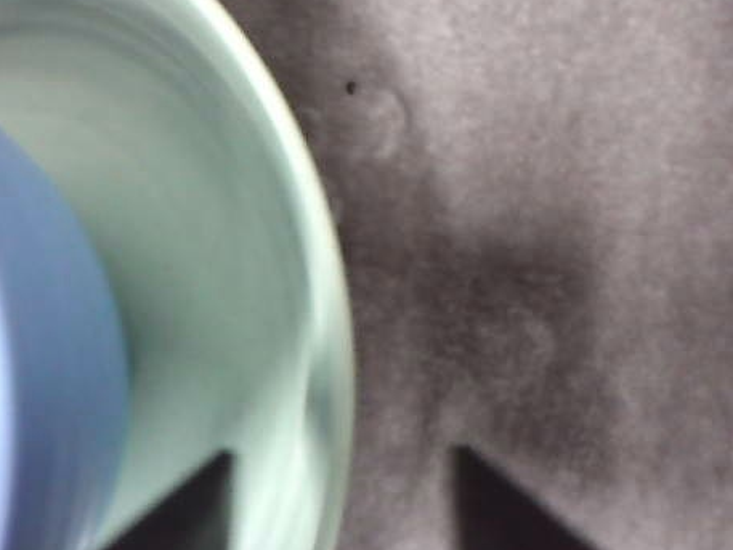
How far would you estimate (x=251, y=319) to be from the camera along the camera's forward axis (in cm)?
14.4

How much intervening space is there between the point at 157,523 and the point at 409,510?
0.059m

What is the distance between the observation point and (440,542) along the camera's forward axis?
0.446 feet

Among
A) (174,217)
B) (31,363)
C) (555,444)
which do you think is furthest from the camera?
(174,217)

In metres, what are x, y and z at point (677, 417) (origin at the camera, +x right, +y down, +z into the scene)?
(0.052, 0.024, 0.124)

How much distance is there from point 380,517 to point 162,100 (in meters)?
0.095

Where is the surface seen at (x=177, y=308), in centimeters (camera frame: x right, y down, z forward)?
(-4.0, 0.7, 15.0)

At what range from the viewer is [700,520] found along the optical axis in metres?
0.122

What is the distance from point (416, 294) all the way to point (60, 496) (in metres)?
0.072

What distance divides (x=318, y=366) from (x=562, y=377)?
0.044 metres

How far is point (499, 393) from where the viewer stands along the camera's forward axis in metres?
0.134

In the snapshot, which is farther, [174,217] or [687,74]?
[174,217]

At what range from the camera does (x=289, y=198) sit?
135 mm

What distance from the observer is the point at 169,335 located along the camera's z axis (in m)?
0.150

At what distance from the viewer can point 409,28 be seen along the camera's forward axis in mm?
144

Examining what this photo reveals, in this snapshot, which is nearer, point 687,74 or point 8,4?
point 687,74

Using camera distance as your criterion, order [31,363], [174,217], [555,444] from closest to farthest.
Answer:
1. [31,363]
2. [555,444]
3. [174,217]

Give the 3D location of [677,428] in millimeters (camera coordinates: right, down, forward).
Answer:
(52, 26, 124)

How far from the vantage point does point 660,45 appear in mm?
128

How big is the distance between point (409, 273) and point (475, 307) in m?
0.014

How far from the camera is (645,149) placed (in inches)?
5.04

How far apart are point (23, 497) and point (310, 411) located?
5.1 cm

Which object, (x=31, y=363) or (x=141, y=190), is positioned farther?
(x=141, y=190)
